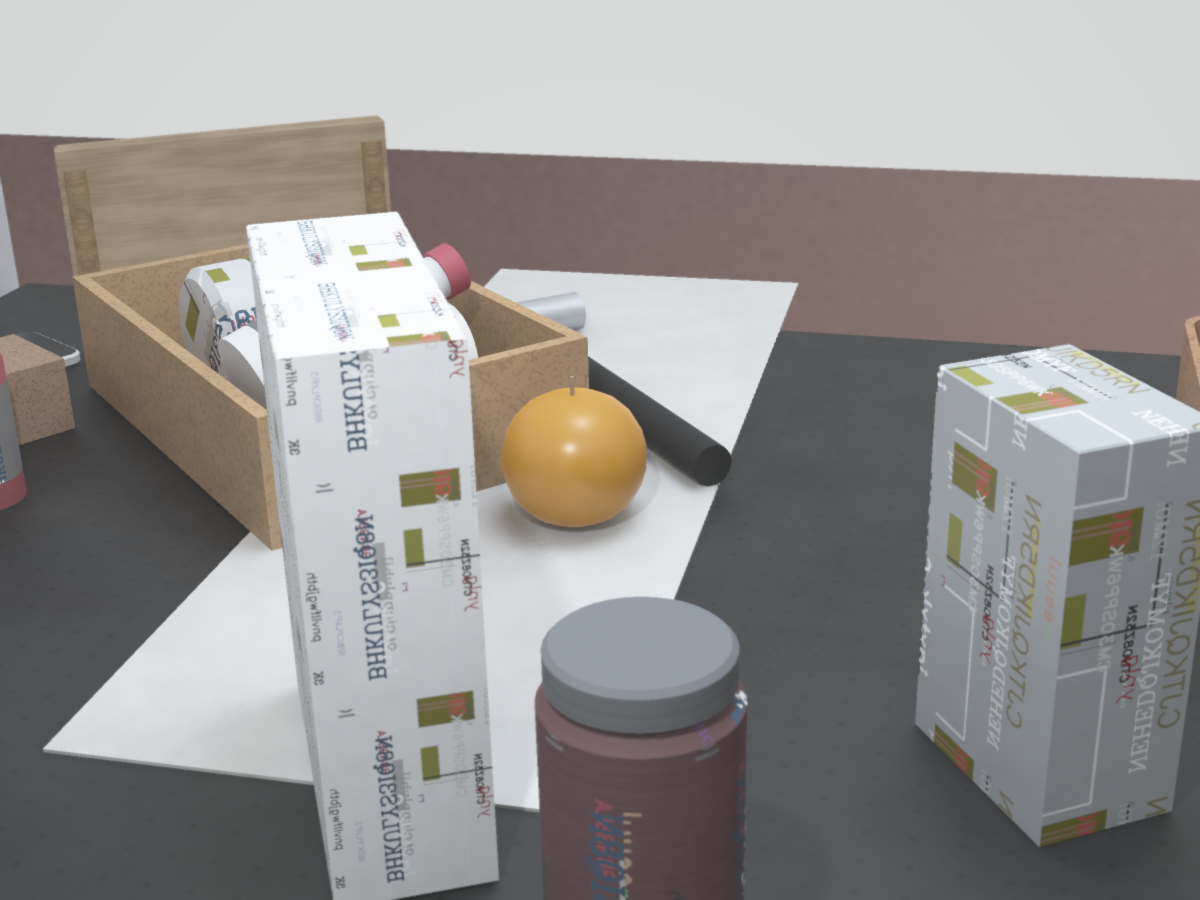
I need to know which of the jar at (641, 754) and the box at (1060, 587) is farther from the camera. The box
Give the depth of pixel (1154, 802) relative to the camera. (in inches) Approximately 24.7 inches
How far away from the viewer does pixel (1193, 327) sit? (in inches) Approximately 35.9 inches
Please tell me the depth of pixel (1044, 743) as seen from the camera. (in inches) Approximately 23.6 inches
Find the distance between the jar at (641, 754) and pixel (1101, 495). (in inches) Approximately 7.8 inches
